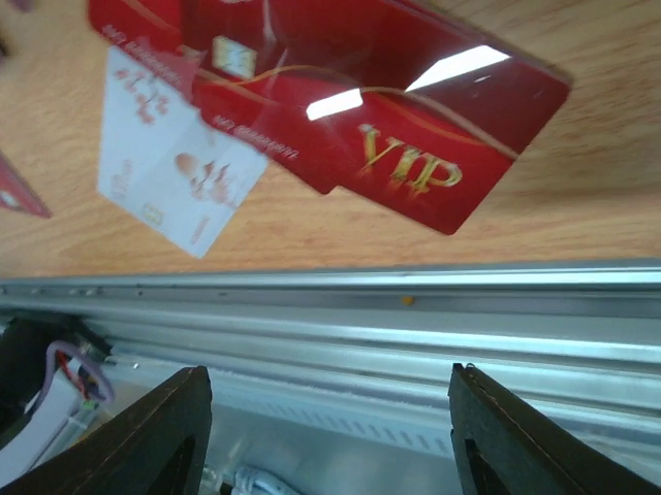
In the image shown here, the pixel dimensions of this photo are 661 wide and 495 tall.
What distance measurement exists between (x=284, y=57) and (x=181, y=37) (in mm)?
31

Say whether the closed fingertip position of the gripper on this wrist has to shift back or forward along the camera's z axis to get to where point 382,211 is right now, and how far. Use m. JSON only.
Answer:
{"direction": "forward", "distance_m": 0.032}

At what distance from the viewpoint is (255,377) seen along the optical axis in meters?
0.28

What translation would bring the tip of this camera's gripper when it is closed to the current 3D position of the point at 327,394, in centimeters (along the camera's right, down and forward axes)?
(0.0, 5.6, 14.8)

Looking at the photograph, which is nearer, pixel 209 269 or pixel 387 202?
pixel 387 202

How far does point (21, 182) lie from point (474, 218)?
22.2cm

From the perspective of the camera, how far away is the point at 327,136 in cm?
11.3

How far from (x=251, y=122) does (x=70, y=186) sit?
0.403 feet

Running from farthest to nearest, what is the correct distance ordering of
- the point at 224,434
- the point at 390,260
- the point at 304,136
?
the point at 224,434, the point at 390,260, the point at 304,136

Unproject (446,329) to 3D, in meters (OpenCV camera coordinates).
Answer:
(0.047, 0.034, 0.160)

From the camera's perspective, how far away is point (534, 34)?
7.8 cm

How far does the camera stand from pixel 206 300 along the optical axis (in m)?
0.25

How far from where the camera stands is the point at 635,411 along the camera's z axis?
0.15m

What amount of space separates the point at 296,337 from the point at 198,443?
124 millimetres

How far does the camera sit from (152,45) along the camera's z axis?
4.46 inches

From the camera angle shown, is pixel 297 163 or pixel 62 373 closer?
pixel 297 163

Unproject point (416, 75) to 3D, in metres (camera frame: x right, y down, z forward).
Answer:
(0.020, -0.038, 0.092)

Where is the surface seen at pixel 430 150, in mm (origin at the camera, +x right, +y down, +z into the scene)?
(26, -24, 105)

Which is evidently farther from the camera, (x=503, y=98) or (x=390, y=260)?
(x=390, y=260)

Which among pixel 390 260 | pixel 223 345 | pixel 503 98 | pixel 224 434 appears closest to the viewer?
pixel 503 98

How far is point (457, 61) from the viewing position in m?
0.09

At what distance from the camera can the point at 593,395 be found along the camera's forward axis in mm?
152

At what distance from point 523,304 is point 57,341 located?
0.42 meters

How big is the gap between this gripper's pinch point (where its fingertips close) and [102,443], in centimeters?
4.9

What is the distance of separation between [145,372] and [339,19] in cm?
37.7

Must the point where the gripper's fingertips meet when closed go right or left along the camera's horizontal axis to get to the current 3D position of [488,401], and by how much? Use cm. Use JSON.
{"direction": "right", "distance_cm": 3.0}

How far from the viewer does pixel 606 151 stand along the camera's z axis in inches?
3.51
